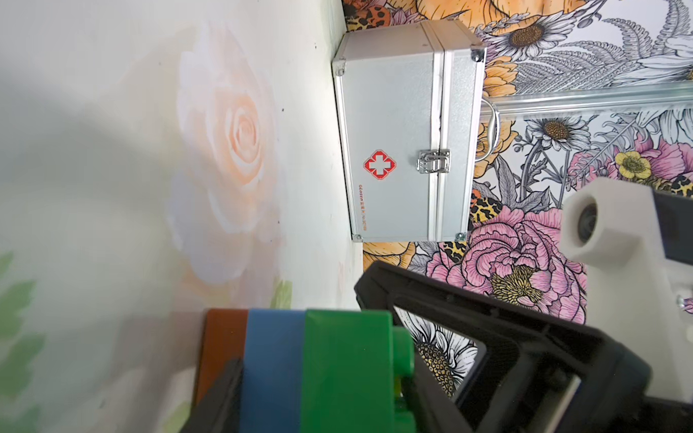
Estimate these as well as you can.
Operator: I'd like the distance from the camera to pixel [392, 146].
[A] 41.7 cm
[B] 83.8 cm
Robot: A
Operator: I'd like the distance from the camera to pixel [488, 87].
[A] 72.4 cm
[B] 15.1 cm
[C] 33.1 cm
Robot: A
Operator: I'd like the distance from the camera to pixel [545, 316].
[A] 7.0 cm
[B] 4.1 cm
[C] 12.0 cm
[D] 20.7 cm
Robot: C
